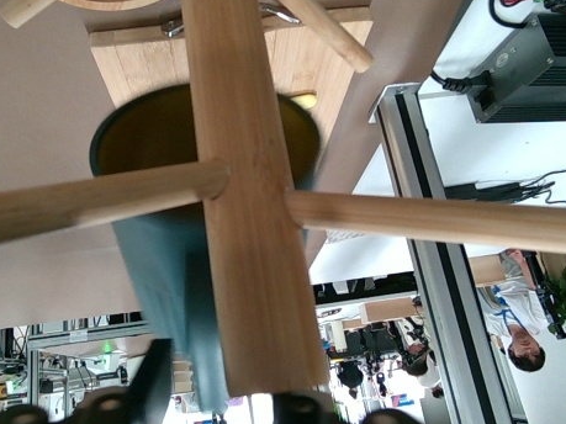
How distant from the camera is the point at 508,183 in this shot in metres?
0.974

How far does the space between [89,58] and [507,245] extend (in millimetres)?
397

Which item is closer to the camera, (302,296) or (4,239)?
(4,239)

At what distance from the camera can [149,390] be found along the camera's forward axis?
127 mm

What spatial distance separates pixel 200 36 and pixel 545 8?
1.361 feet

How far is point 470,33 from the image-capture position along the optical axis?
0.496 metres

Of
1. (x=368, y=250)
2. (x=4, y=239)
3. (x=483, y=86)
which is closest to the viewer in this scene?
(x=4, y=239)

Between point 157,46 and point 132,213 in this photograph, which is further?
point 157,46

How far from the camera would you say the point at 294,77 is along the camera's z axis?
465 millimetres

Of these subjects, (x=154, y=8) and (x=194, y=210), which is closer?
(x=194, y=210)

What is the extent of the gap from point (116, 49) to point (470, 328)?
40.1cm

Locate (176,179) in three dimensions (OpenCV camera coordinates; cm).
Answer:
(-2.5, -0.8, 11.1)

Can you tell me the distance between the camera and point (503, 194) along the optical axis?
993 mm

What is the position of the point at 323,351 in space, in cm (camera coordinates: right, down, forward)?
(0.9, 3.3, 11.5)

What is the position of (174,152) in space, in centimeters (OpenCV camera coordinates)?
(-3.2, -1.8, 14.0)

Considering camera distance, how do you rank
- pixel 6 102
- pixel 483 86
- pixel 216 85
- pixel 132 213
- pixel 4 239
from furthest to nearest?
pixel 483 86 → pixel 6 102 → pixel 216 85 → pixel 132 213 → pixel 4 239

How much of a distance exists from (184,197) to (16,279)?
1.071 meters

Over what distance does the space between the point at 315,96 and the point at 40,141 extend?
0.309 metres

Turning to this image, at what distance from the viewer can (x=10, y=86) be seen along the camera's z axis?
0.420 m

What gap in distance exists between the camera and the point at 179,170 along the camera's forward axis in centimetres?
11.3

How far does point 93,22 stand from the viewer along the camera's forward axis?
1.214 feet

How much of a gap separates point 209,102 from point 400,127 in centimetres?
43.4

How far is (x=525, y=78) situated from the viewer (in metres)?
0.494
